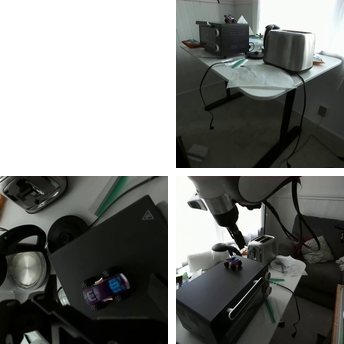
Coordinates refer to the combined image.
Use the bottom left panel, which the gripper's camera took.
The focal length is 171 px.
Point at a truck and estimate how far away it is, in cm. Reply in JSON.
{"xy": [105, 289], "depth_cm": 23.8}
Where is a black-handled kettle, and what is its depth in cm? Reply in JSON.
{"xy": [27, 267], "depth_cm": 55.6}
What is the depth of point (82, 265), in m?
0.303
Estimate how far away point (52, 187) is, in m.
0.490
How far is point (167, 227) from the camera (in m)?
0.254
